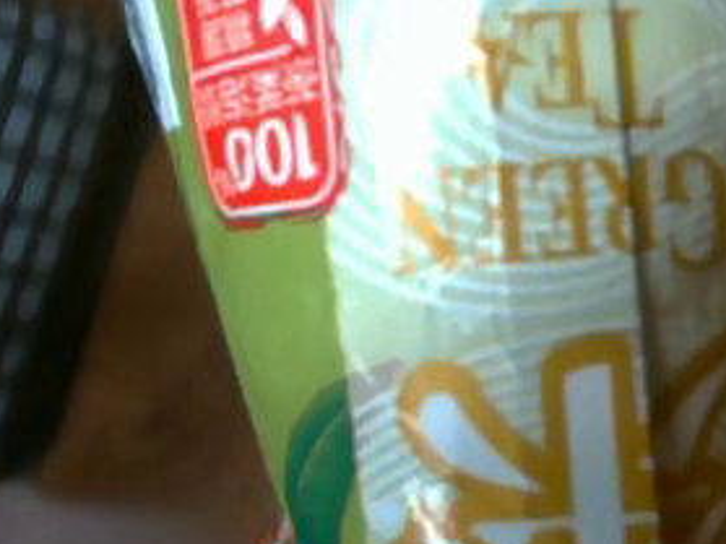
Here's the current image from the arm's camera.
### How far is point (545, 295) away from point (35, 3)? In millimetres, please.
554

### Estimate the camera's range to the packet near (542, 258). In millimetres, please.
54

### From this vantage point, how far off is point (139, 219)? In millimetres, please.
642

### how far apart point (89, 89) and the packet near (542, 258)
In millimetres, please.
576

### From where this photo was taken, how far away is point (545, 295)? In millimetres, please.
55

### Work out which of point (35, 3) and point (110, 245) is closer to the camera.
point (35, 3)

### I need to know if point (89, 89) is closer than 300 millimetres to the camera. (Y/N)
N

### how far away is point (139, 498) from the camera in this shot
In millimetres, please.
594

